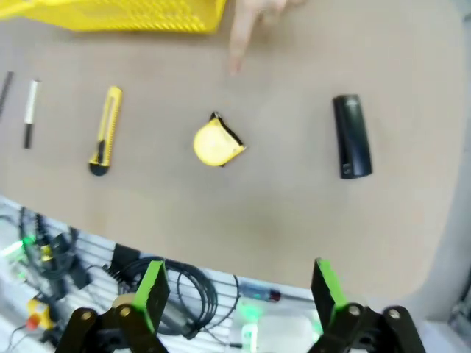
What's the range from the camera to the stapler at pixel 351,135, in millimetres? About 317mm
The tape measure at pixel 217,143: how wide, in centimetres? About 5.8cm
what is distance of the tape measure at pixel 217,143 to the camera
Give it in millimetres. About 357mm
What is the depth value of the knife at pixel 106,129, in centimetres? About 38.4cm
